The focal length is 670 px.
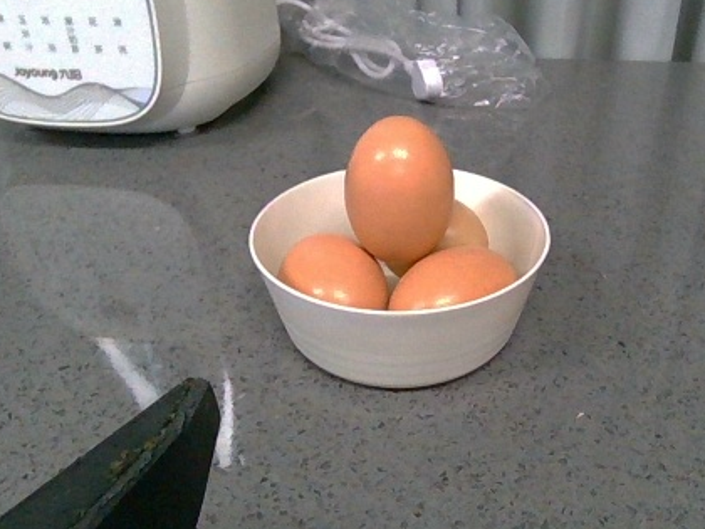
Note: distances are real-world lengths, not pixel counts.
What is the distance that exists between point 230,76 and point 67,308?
0.742 feet

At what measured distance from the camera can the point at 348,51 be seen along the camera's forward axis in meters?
0.629

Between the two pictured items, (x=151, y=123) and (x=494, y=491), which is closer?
(x=494, y=491)

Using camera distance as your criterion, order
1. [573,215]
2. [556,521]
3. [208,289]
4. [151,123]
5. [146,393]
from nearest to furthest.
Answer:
[556,521] < [146,393] < [208,289] < [573,215] < [151,123]

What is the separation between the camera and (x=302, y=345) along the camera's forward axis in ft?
0.861

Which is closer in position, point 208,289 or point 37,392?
point 37,392

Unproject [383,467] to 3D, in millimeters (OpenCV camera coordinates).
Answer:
(11, 68, 225)

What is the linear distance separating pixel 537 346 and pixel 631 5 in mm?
519

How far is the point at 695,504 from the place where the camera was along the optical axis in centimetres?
20.3

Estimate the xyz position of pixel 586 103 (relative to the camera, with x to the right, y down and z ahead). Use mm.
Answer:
(200, -138, 552)

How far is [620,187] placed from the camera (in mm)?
405

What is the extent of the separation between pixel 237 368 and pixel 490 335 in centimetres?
10.2

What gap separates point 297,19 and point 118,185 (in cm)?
31.8

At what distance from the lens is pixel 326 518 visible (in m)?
0.210

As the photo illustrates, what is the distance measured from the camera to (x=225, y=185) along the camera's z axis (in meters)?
0.425

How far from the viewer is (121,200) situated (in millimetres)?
411

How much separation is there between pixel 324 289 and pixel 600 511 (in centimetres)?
12.1

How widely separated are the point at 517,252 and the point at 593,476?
10.2cm

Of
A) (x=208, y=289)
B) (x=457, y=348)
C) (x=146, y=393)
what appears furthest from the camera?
(x=208, y=289)

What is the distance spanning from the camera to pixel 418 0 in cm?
64.7

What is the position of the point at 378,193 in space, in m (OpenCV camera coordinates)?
(0.010, -0.027, 0.252)

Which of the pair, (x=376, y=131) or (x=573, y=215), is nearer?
(x=376, y=131)

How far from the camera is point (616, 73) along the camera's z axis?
62.5 centimetres
